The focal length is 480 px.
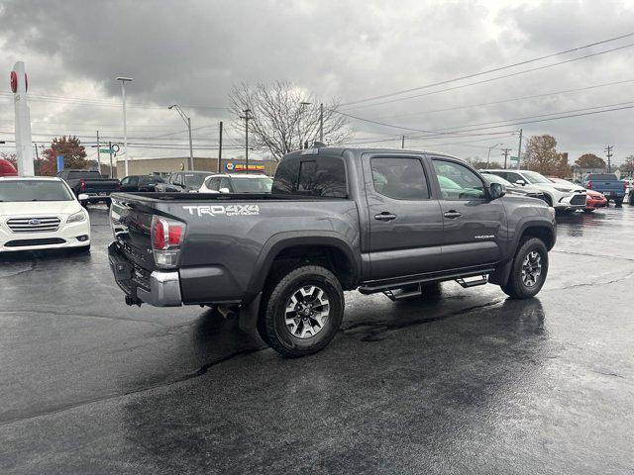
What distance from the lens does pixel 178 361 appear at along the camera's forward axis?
4.26 meters

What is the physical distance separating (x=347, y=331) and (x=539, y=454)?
8.34 ft

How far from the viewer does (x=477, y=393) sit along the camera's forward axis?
3637 mm

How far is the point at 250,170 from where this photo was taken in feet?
213

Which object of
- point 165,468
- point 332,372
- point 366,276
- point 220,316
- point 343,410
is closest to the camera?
point 165,468

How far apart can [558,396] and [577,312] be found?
8.86ft

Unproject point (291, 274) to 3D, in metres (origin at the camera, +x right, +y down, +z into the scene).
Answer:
(-0.23, 0.33, 4.31)

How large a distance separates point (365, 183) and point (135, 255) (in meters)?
2.26

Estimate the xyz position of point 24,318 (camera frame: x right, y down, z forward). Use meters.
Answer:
(-3.35, 0.92, 5.50)

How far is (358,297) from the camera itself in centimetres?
661

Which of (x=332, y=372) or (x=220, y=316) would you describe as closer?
(x=332, y=372)

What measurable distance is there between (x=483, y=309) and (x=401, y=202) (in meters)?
2.05

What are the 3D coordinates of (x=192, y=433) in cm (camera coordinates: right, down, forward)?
(-79, 125, 306)

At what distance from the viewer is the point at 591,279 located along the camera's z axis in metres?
7.82

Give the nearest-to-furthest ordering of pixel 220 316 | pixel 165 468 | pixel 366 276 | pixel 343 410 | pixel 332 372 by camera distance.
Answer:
1. pixel 165 468
2. pixel 343 410
3. pixel 332 372
4. pixel 366 276
5. pixel 220 316

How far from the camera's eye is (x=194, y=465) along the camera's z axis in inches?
107

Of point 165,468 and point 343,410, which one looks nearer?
point 165,468

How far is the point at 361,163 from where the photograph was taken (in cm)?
482

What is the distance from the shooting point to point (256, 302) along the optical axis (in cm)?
422

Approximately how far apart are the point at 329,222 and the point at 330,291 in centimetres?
65

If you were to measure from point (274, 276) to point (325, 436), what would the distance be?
1681mm

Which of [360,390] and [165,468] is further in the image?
[360,390]

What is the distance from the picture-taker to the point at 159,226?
3730 millimetres
